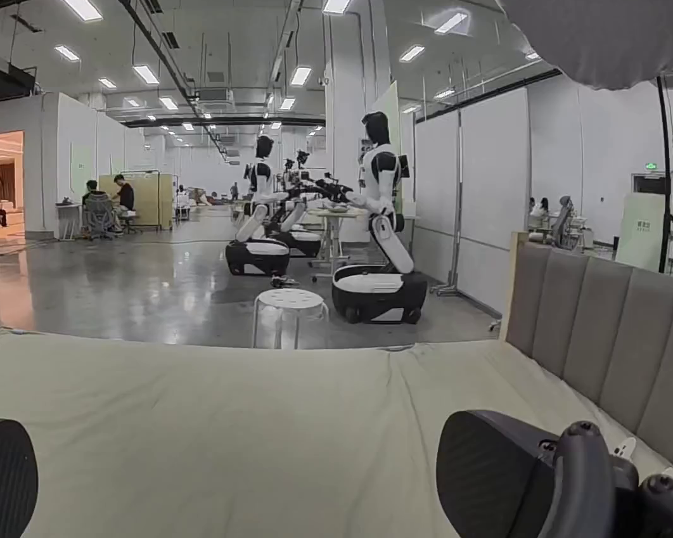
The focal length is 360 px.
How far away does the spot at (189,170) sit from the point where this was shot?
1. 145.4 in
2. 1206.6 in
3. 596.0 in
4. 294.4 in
4
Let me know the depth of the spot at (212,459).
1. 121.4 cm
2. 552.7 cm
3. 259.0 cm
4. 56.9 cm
4
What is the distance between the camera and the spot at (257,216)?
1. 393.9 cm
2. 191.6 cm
1
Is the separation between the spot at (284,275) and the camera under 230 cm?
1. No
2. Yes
1
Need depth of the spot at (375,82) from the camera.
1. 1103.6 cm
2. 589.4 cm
2
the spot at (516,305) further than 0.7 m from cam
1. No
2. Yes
2
